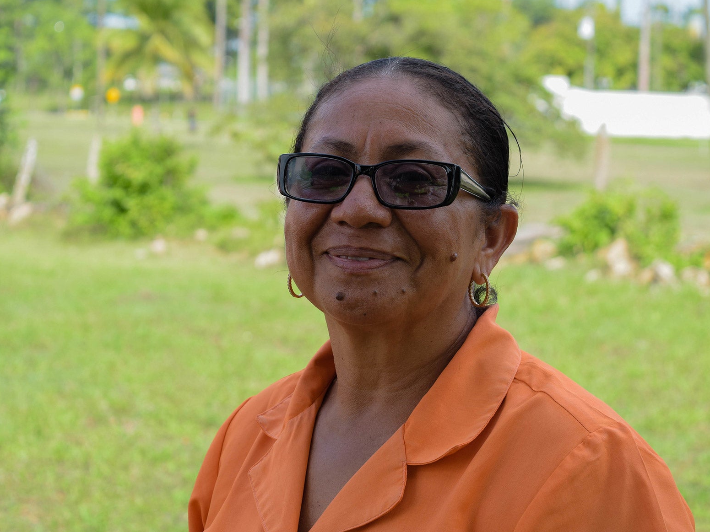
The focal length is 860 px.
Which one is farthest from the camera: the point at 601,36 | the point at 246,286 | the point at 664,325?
the point at 601,36

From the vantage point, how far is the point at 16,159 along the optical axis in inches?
632

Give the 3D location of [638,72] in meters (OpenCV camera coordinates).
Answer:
(15.86, -10.85, 48.58)

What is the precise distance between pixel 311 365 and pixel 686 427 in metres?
4.10

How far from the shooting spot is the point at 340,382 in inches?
76.4

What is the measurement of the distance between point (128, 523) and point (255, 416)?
251cm

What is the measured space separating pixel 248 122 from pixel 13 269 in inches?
417

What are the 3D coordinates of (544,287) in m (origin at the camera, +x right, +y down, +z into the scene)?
(1.92, 0.22, 8.76)

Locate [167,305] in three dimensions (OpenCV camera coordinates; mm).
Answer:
(-1840, 391, 8414)

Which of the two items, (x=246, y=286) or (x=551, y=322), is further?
(x=246, y=286)

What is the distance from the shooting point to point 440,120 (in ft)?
5.65

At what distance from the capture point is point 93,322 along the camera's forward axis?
766 cm

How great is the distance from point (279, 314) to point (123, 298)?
5.60ft

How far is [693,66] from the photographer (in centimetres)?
4875

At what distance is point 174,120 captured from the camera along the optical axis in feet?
176

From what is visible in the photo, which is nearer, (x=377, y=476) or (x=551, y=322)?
(x=377, y=476)

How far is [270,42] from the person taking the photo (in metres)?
19.9

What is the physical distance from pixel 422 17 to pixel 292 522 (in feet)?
57.7

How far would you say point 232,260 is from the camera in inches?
431

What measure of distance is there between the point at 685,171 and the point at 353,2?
10303 mm

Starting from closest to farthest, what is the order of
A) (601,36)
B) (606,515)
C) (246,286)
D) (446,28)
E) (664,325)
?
(606,515), (664,325), (246,286), (446,28), (601,36)

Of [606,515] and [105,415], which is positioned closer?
[606,515]

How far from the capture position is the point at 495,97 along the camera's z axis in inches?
738
